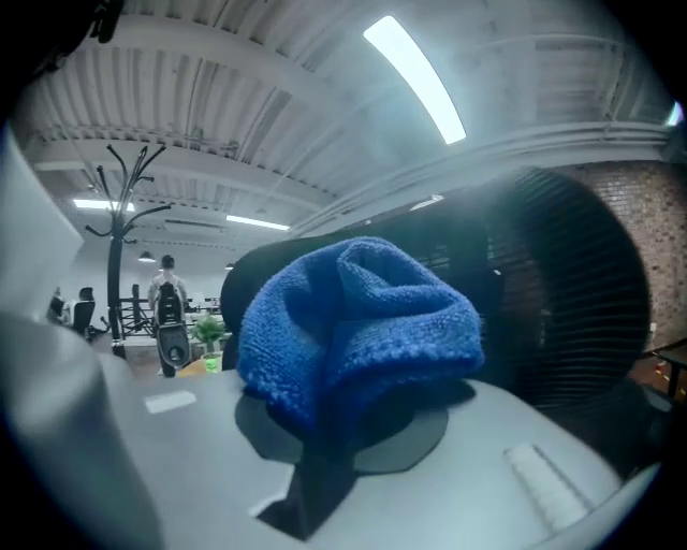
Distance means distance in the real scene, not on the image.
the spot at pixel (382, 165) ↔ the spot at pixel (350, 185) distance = 0.75 meters
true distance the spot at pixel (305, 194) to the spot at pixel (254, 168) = 0.95 meters
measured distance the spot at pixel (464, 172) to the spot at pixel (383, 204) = 1.30 meters
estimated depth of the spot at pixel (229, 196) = 2.64 meters
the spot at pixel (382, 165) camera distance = 2.22 meters
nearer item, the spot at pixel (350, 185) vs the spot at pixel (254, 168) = the spot at pixel (254, 168)
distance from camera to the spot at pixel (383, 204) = 2.56 meters
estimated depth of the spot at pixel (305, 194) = 2.67 meters
